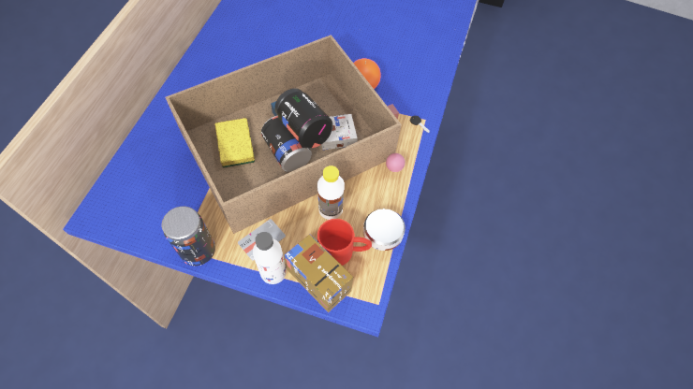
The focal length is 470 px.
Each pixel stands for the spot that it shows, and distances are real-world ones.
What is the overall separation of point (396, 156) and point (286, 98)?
0.879 ft

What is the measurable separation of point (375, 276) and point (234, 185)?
366mm

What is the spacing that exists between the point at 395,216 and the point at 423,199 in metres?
1.072

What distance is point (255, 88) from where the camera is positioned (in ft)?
3.627

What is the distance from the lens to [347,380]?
1636mm

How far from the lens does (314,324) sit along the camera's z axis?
173.0 cm

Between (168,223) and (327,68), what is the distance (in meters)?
0.570

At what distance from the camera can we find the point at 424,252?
1.892 meters

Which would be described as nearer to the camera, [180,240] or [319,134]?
[180,240]

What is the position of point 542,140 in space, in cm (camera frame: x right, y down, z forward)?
(92.0, -25.2, 219.5)

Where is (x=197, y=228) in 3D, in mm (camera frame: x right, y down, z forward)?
(-267, 61, 839)

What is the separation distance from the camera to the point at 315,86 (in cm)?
118.1

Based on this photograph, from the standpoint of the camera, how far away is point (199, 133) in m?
1.098

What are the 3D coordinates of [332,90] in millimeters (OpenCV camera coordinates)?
(-34, -260, 1177)

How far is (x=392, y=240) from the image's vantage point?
94.0 cm

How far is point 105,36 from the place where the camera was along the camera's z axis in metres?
1.013

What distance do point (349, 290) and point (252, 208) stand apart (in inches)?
9.90

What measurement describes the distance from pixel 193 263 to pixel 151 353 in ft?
3.106

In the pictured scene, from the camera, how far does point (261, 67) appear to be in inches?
41.96
